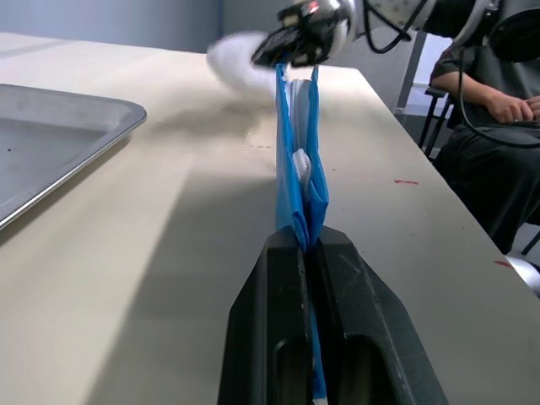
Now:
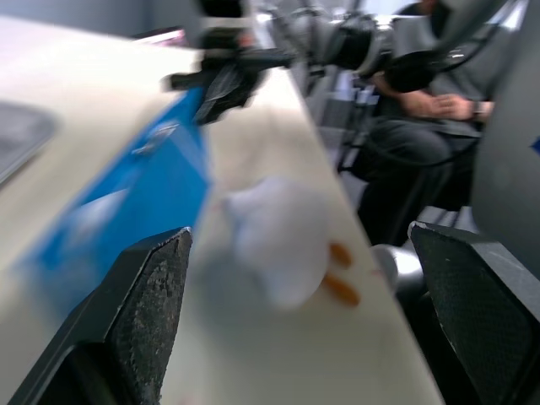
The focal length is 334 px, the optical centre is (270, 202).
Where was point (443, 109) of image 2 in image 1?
[535, 112]
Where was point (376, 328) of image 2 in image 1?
[522, 326]
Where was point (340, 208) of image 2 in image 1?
[444, 194]
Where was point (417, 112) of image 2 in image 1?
[505, 118]
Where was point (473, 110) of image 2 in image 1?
out of view
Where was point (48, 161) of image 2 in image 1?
[134, 145]
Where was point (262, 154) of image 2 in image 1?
[346, 142]
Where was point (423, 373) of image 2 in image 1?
out of view
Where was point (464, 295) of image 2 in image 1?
on the gripper
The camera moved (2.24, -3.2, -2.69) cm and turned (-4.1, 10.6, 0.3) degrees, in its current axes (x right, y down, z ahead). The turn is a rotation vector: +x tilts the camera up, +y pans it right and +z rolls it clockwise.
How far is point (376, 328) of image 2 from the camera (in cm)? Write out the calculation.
Match in image 1: (522, 326)
Lens distortion: small
Without the rotation = (522, 326) rotated by (4.1, -10.6, -0.3) degrees = (432, 287)
Parallax in x = 432 - 376 = 56 px
Pixels from centre = 432 - 270 = 162 px
Depth = (focal length * move right - pixels from centre * move ahead) / parallax = (334 * 2.24 - 162 * (-2.69)) / 56 = (748.16 - (-435.78)) / 56 = 1183.94 / 56 = 21.1 cm
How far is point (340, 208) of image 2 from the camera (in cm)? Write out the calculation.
Match in image 1: (444, 194)
Lens distortion: small
Without the rotation = (444, 194) rotated by (4.1, -10.6, -0.3) degrees = (372, 171)
Parallax in y = 171 - 208 = -37 px
Pixels from centre = 171 - 202 = -31 px
Depth = (focal length * move down - pixels from centre * move ahead) / parallax = (334 * (-3.2) - (-31) * (-2.69)) / (-37) = (-1068.8 - 83.39) / (-37) = -1152.19 / (-37) = 31.1 cm
